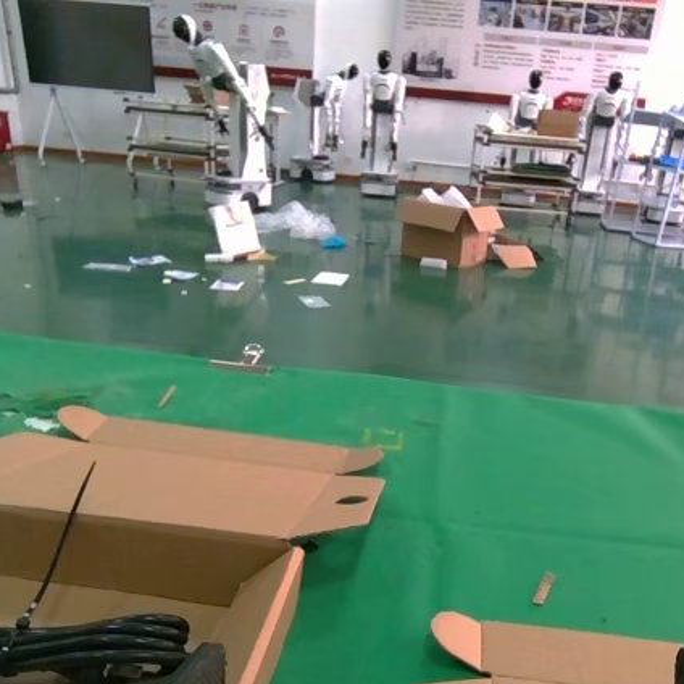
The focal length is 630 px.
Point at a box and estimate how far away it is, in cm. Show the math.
Position in the image: (447, 233)
Opposite edges: (402, 229), (487, 238)
Span in the image = sqrt((487 - 402)^2 + (238 - 229)^2) = 85 px
True span: about 55.0 cm
Depth = focal length * true span / span in the image = 630 * 55.0 / 85 = 407.6 cm
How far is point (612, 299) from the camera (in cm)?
389.0
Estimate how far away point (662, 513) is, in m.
0.539
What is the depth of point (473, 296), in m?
3.647
